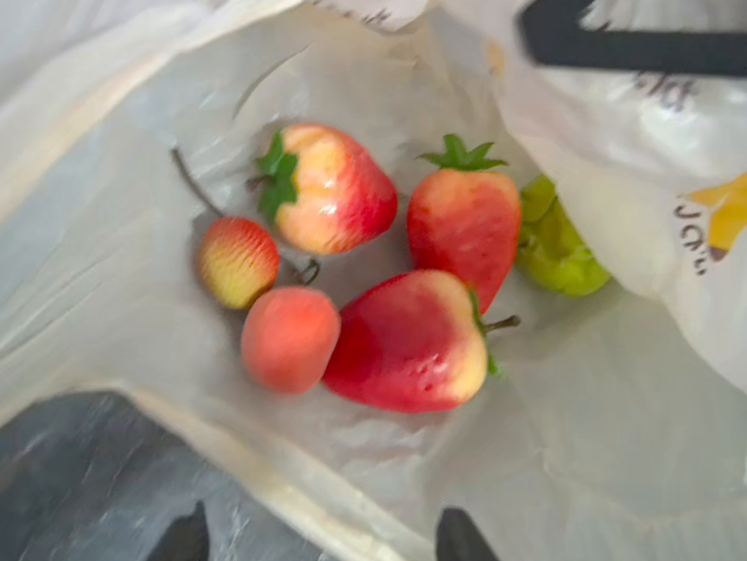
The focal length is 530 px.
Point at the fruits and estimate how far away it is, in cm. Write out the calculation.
Pixel: (453, 234)
Endpoints: (408, 209), (518, 236)
Apparent size = √((518 - 408)² + (236 - 209)²) = 113 px
Real size ≈ 5.5 cm
Depth = focal length × real size / apparent size = 530 × 5.5 / 113 = 25.8 cm
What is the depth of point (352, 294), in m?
0.265
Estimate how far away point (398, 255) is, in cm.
28.0
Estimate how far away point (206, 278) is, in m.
0.235
